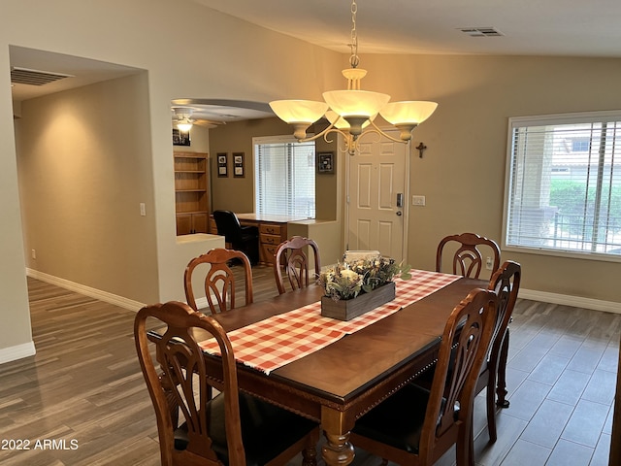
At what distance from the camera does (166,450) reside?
68.9 inches

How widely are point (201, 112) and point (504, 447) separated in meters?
6.26

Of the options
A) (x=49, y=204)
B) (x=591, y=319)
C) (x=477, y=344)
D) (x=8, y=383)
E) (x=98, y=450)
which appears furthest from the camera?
(x=49, y=204)

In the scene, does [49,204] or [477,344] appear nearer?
[477,344]

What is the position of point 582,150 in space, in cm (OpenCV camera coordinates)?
(282, -85, 481)

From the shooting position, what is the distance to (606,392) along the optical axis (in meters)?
3.08

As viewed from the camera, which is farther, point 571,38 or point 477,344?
point 571,38

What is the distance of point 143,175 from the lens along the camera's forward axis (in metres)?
4.50

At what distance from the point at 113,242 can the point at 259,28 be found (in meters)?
2.83

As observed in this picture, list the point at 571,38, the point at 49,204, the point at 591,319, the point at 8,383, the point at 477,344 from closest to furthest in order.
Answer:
the point at 477,344 < the point at 8,383 < the point at 571,38 < the point at 591,319 < the point at 49,204

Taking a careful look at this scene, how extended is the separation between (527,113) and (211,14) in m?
3.51

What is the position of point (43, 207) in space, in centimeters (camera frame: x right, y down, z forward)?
(-338, -32, 586)

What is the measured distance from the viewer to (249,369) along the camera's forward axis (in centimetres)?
170

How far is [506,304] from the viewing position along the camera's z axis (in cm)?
231

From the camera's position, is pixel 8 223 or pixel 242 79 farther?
pixel 242 79

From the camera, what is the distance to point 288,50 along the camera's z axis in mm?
5559

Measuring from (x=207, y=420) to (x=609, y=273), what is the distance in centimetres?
456

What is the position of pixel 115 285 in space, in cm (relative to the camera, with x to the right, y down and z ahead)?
(-211, 57, 504)

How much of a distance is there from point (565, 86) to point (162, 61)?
13.3 feet

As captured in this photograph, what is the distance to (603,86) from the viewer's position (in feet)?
15.1

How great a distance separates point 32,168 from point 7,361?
10.5 feet

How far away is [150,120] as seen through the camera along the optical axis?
14.2 ft

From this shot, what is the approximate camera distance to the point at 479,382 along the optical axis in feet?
7.89
